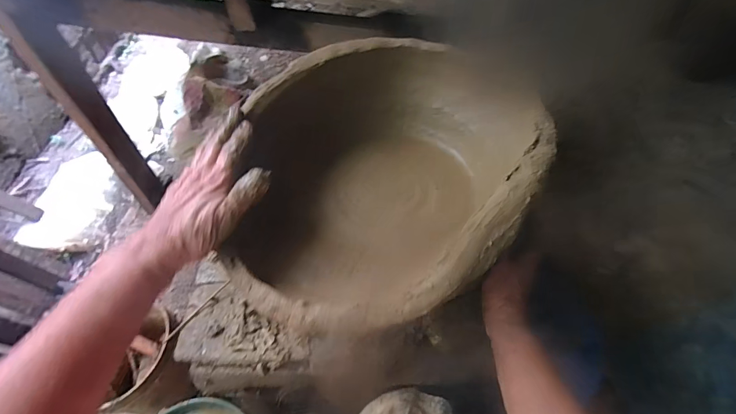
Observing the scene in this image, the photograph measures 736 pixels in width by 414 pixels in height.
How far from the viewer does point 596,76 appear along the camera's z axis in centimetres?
143.0

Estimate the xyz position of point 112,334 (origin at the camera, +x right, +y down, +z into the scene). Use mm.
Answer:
(-181, 90, 247)

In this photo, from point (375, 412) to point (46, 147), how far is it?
216.6 centimetres

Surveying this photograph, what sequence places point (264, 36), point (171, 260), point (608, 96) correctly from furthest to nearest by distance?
point (608, 96)
point (264, 36)
point (171, 260)

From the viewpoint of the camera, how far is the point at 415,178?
46.0cm

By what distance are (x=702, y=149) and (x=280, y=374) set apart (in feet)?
5.573

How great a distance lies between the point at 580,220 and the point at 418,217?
110.8 centimetres

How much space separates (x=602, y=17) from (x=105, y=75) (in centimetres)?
268.0

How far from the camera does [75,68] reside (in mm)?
837

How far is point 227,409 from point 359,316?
412mm

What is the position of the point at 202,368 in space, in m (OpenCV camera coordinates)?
(-0.234, 0.229, 0.494)

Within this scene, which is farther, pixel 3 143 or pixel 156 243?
pixel 3 143

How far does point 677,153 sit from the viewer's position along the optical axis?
1381mm

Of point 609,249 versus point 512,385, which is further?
point 609,249

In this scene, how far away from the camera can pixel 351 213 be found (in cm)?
41.9

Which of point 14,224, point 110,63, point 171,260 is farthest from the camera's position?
point 110,63

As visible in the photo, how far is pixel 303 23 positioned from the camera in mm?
782

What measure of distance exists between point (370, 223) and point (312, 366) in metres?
0.244

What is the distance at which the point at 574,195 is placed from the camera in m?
1.296

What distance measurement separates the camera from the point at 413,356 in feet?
1.706

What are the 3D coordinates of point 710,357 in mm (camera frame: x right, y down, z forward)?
(689, 302, 701)

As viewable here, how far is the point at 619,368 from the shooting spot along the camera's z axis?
0.920 metres

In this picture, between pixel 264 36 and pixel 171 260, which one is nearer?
pixel 171 260
